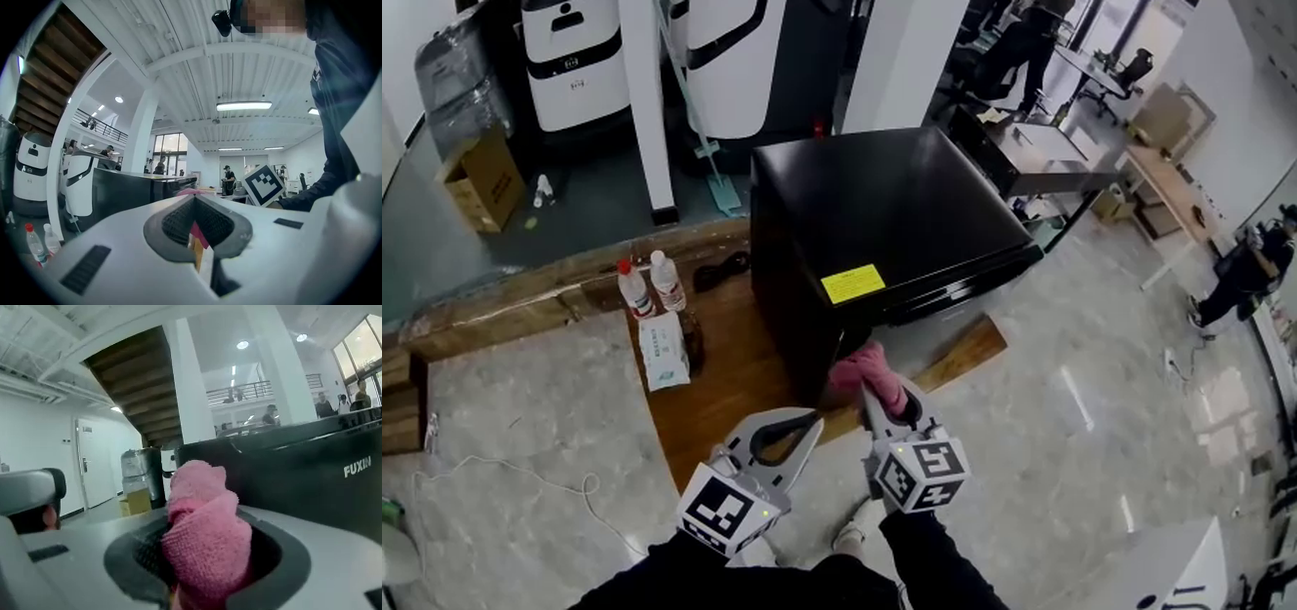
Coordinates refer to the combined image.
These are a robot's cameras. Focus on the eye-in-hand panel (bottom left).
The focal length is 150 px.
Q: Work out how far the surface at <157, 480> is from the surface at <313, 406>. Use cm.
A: 227.0 centimetres
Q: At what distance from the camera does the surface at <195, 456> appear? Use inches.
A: 6.3 inches
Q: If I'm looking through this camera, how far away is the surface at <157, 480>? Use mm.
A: 2428 millimetres
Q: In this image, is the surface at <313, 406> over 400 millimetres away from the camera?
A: Yes
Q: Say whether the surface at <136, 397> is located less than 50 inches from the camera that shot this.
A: No
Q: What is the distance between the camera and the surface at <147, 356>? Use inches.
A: 69.9 inches
